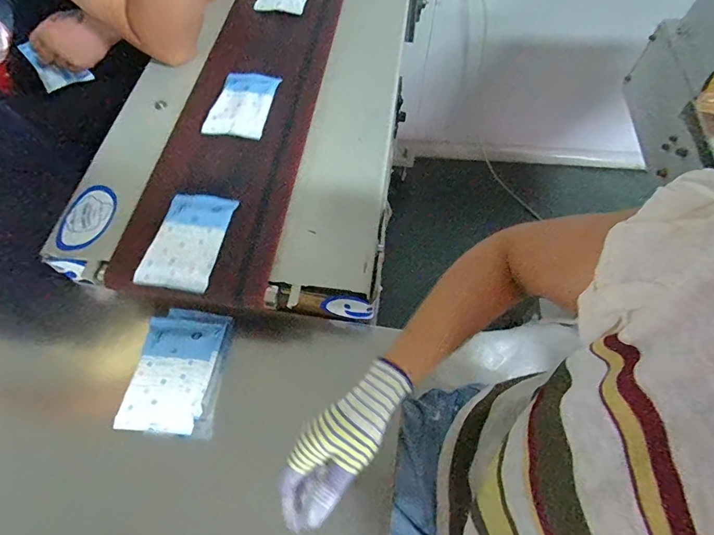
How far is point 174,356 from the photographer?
49.0cm

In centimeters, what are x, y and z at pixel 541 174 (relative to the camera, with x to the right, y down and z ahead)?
(83.2, -42.2, 184.0)

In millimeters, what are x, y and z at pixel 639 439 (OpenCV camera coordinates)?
(164, 100, 236)

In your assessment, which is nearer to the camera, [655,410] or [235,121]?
[655,410]

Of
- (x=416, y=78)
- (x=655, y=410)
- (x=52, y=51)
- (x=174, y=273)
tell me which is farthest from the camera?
(x=416, y=78)

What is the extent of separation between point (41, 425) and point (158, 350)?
58.8 centimetres

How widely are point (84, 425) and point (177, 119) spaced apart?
698 mm

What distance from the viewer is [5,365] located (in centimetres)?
82.4

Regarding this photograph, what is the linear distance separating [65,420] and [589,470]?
0.994m

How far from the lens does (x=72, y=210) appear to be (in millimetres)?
539

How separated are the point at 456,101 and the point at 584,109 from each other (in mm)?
445

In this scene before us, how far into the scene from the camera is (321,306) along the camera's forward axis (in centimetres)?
54.0

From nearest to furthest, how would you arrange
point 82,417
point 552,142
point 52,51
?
1. point 52,51
2. point 82,417
3. point 552,142

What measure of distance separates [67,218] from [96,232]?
45 mm

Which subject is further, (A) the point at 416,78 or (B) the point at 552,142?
(B) the point at 552,142

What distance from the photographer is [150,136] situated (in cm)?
62.6

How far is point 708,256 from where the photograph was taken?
0.194 m

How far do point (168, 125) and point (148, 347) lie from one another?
34.1 centimetres

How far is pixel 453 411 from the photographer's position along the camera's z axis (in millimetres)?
554

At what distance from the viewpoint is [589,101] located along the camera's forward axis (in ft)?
4.601

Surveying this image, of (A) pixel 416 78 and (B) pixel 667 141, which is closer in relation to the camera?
(B) pixel 667 141

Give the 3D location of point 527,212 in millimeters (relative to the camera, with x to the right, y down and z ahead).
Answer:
(639, -206, 1525)

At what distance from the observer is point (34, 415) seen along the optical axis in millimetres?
843
